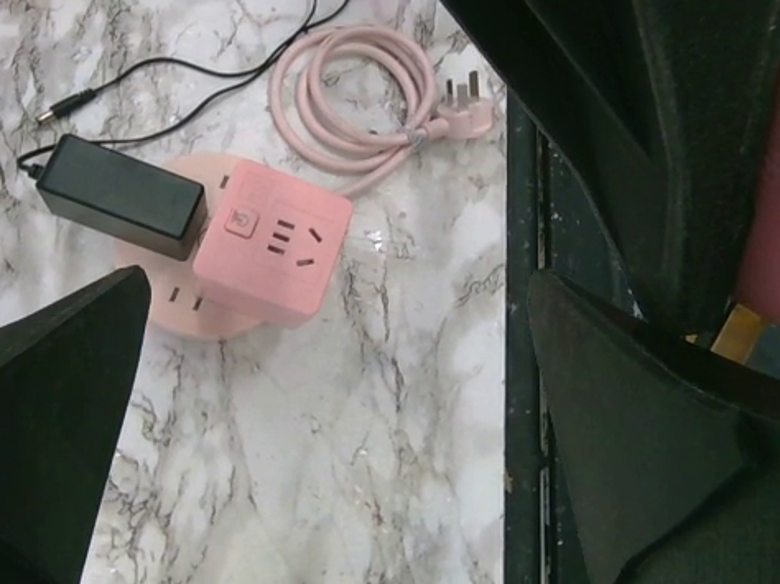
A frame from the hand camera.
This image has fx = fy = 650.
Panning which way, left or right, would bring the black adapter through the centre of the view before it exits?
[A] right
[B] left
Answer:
B
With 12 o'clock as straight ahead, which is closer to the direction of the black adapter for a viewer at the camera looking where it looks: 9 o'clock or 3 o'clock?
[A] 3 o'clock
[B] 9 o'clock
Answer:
B
